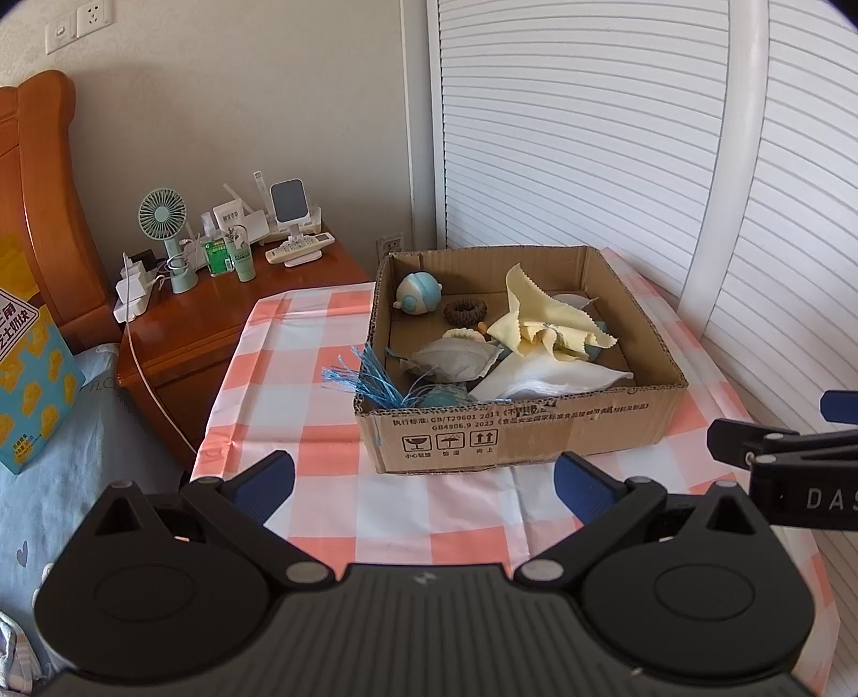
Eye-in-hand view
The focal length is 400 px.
Guess how far the grey pouch located at [456, 359] is from the lens.
A. 28 inches B. 6 inches C. 3 inches D. 13 inches
=> D
I need the actual distance from the open box located at [515, 429] to the desk located at [300, 375], not the on-screen one.
A. 9 inches B. 5 inches
=> A
Please report the distance between the lens and the fan located at [163, 225].
A. 47 inches B. 12 inches C. 6 inches D. 24 inches
=> D
How wide is the blue ball located at [426, 290], so I know how far to open the claw?
A. 2 inches B. 1 inch
=> A
the blue ball located at [426, 290] vs the nightstand located at [214, 316], which is further away
A. the nightstand B. the blue ball
=> A
So how far is the blue ball located at [426, 290] from the nightstand located at [214, 316]?
A. 11 inches B. 16 inches
=> B
